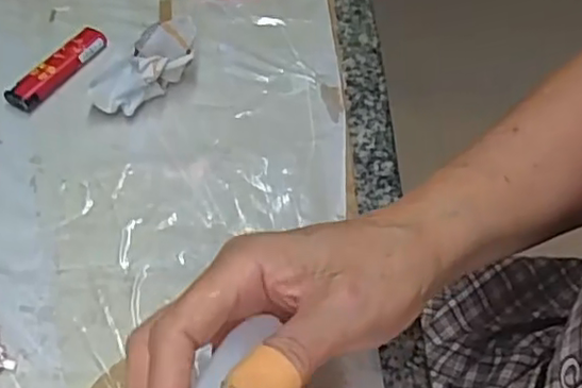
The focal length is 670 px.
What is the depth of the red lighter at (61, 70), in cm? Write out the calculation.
Opposite edges: (12, 107), (102, 33)
Real size ~ 7.3 cm
Apparent size = sqrt((102 - 12)**2 + (107 - 33)**2) = 117 px
Depth = focal length * real size / apparent size = 670 * 7.3 / 117 = 41.8 cm
